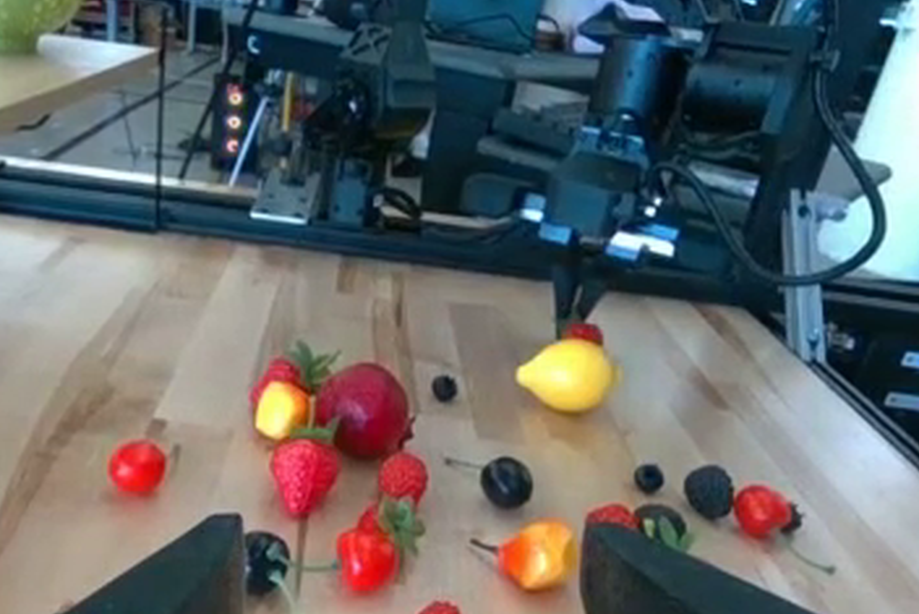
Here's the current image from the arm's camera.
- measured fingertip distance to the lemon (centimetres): 43.0
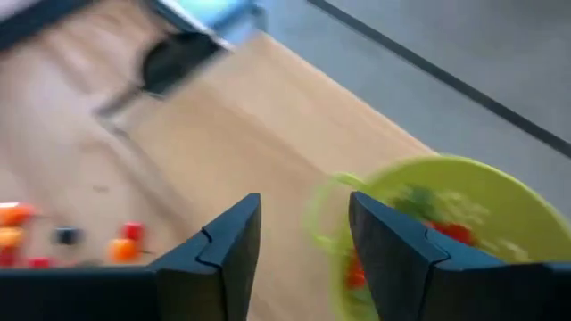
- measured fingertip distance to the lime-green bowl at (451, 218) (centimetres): 16.9
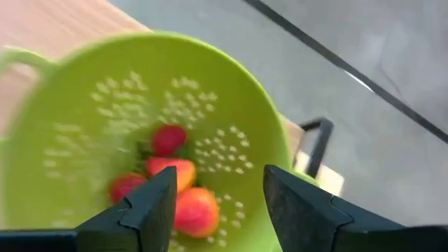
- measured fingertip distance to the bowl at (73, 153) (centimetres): 10.3
